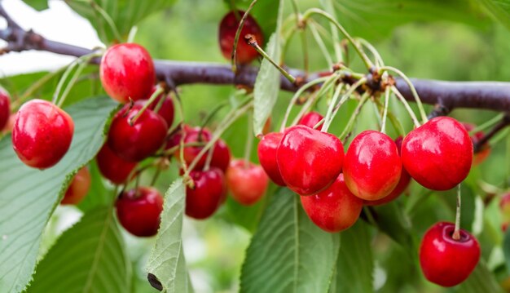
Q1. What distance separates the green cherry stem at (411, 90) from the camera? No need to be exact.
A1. roughly 0.30m

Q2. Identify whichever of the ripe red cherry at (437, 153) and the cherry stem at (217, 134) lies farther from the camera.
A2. the cherry stem

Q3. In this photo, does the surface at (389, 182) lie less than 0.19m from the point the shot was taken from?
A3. no

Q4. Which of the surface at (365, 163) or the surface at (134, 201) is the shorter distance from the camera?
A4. the surface at (365, 163)

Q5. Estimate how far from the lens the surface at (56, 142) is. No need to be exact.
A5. roughly 0.31m

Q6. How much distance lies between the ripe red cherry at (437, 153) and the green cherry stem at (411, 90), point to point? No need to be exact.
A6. roughly 0.04m

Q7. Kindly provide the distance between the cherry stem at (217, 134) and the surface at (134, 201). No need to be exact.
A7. roughly 0.05m

